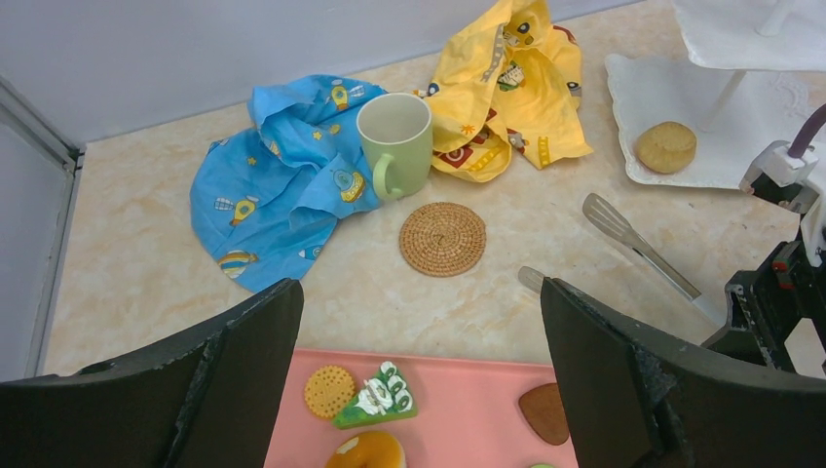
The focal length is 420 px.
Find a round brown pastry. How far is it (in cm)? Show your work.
Pixel: (666, 143)
Edges: (665, 122), (665, 173)
Apparent span = 173 - 122 = 51 px
Physical span: about 6.2 cm
Distance from the camera = focal length * physical span / apparent span = 420 * 6.2 / 51 = 51.1 cm
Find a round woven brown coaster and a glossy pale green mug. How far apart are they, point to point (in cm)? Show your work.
Round woven brown coaster: at (442, 229), depth: about 48.3 cm
Glossy pale green mug: at (394, 119), depth: about 48.4 cm
Gap in the image plane: about 13.8 cm
Depth gap = 48.4 - 48.3 = 0.1 cm
Straight-line distance = sqrt(gap in the image plane^2 + depth gap^2) = sqrt(13.8^2 + 0.1^2) = 13.8 cm
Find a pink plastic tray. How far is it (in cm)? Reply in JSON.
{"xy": [469, 431], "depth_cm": 36.7}
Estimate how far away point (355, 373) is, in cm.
40.0
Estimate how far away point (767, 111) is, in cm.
54.8
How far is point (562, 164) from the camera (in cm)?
53.3
